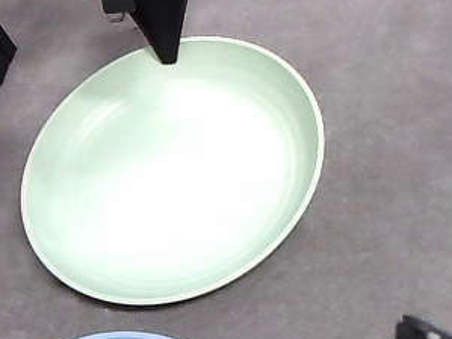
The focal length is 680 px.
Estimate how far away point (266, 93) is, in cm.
45.9
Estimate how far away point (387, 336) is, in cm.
35.5
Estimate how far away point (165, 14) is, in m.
0.452
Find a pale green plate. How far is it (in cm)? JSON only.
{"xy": [171, 176], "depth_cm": 45.1}
